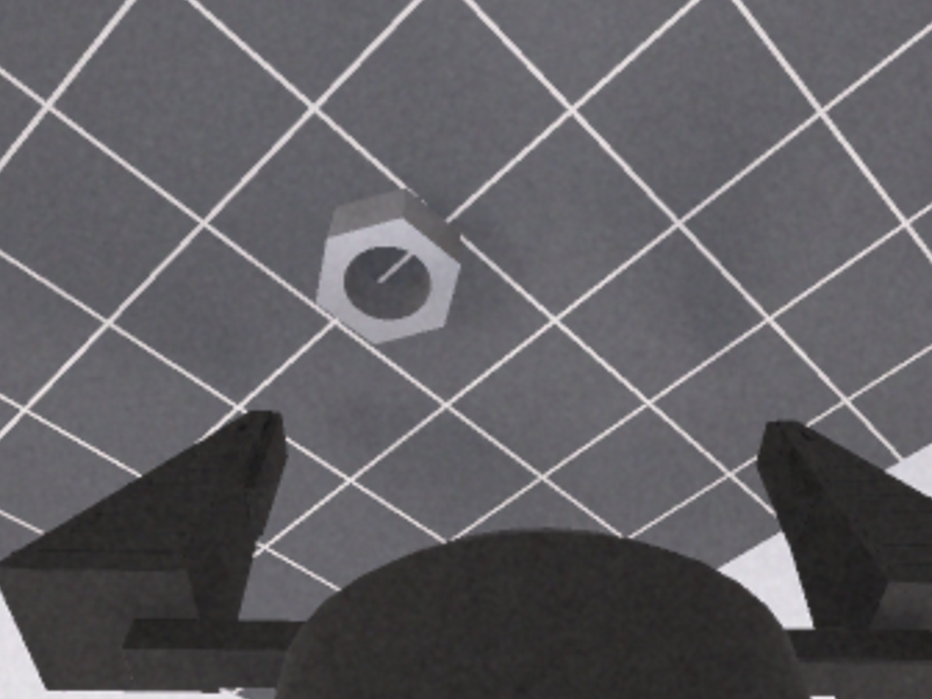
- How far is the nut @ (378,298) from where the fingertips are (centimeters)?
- 4.5 centimeters.
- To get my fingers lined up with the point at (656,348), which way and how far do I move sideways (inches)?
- Right 1.2 inches.
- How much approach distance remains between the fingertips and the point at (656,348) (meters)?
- 0.017 meters.
